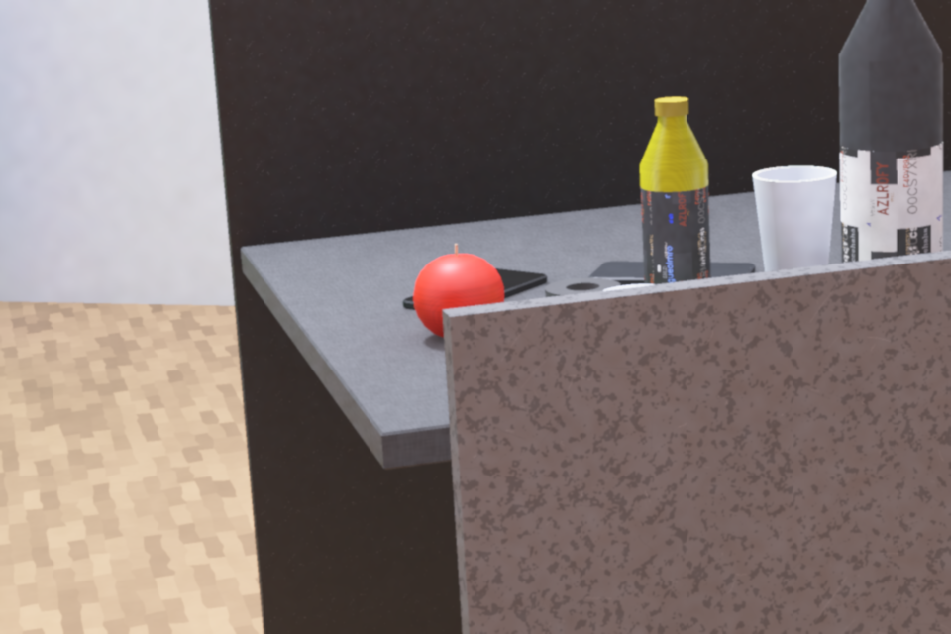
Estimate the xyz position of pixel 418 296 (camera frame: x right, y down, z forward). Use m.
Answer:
(-0.050, -0.018, 1.817)

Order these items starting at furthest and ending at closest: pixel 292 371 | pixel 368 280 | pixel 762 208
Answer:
pixel 292 371 > pixel 368 280 > pixel 762 208

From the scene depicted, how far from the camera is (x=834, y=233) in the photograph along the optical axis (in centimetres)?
218.2

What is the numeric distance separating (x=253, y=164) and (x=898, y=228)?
793mm

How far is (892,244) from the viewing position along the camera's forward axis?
1.777m

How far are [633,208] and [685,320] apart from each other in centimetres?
109.5

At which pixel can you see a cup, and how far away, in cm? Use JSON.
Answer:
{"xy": [794, 216], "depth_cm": 187.5}

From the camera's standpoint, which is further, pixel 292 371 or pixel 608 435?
pixel 292 371

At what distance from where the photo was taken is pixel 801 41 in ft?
7.880

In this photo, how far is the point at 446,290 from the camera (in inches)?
70.76

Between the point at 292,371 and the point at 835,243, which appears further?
the point at 292,371

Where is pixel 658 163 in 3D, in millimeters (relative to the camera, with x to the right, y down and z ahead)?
(164, -137, 1842)

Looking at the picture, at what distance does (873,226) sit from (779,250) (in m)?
0.131

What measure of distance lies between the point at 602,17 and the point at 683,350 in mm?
1103

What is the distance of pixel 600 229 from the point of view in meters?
2.271

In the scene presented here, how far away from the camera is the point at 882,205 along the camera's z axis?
1.771 metres

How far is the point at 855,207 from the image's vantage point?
1788 mm

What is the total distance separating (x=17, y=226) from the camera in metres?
5.313
